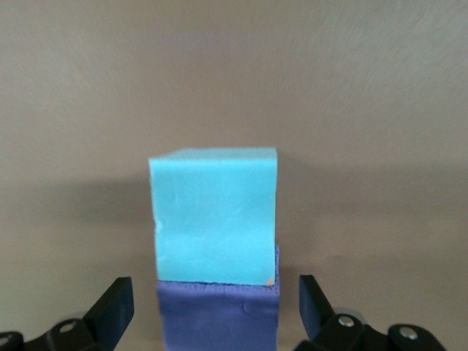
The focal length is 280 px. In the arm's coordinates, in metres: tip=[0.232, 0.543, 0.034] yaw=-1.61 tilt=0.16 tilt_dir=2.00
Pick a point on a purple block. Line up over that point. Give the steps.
Purple block: pixel (207, 317)
Spot straight below the gripper: (217, 279)
Gap right in the picture ≈ 0.001 m
Gap up in the picture ≈ -0.004 m
Picture right, in the arm's axes = (cos(yaw), sin(yaw)) = (cos(-1.61), sin(-1.61)) = (-0.039, -0.999)
Picture up, in the arm's axes = (-sin(yaw), cos(yaw)) = (0.999, -0.039)
Move = gap right × picture right + gap up × picture up = 0.001 × (-0.039, -0.999) + (-0.004) × (0.999, -0.039) = (-0.004, -0.001) m
Goal = tip + move = (0.232, 0.543) + (-0.004, -0.001) = (0.228, 0.542) m
Distance to move = √((-0.004)² + (-0.001)²) = 0.004 m
Already lined up (within 0.02 m)? 0.004 < 0.02, so yes
